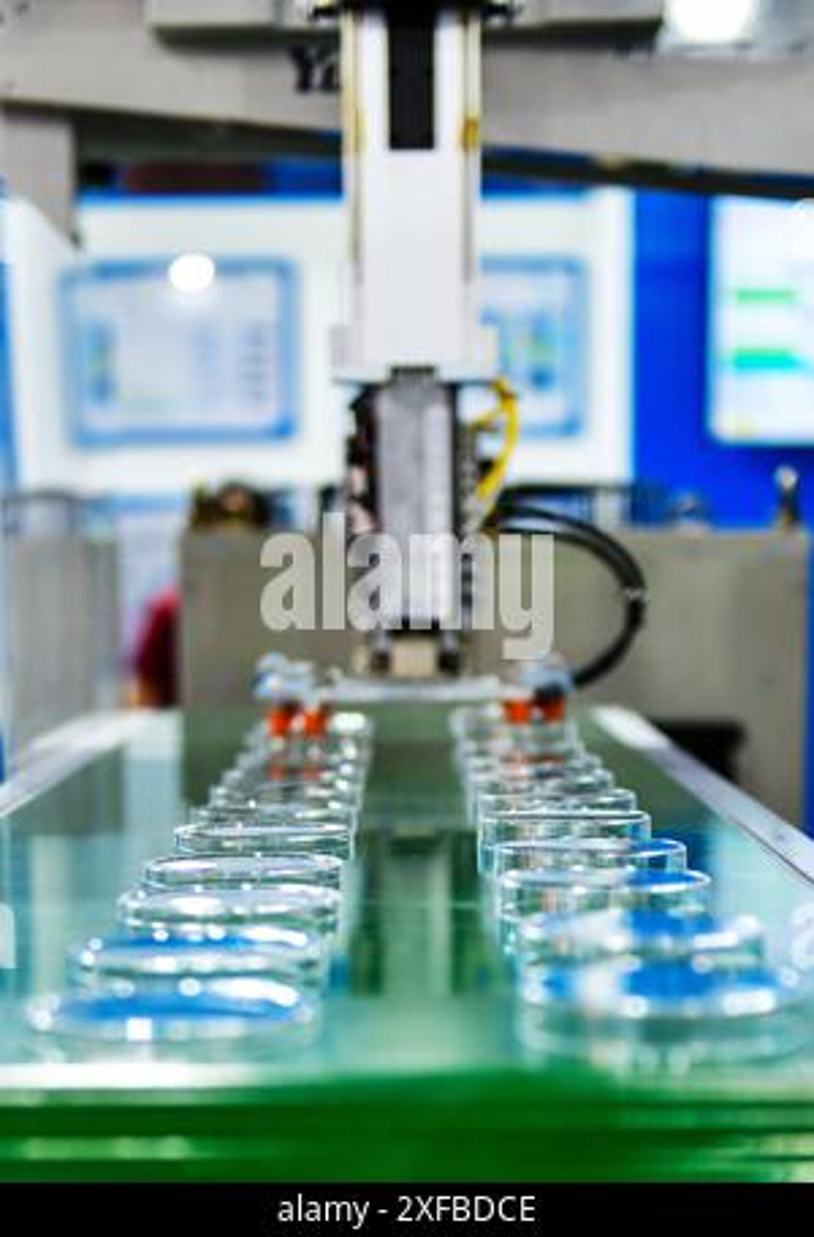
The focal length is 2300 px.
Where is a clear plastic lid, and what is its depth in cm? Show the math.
Pixel: (180, 1018)
Opposite edges: (31, 1021), (318, 1013)
Size in the image = sqrt((318 - 31)^2 + (1021 - 1013)^2) = 287 px
Real size: about 9.8 cm
Distance = focal length * real size / size in the image = 2300 * 9.8 / 287 = 78.5 cm
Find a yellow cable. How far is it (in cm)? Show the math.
Pixel: (508, 438)
Opposite edges: (489, 508), (506, 381)
Size in the image = sqrt((506 - 489)^2 + (508 - 381)^2) = 128 px
Real size: about 6.8 cm
Distance = focal length * real size / size in the image = 2300 * 6.8 / 128 = 122.2 cm
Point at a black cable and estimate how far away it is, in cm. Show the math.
Pixel: (598, 549)
Opposite edges: (508, 492), (633, 638)
Size in the image = sqrt((633 - 508)^2 + (638 - 492)^2) = 192 px
Real size: about 11.9 cm
Distance = focal length * real size / size in the image = 2300 * 11.9 / 192 = 142.6 cm
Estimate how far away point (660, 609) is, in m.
1.613
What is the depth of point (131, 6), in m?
1.179
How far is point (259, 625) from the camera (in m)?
1.620
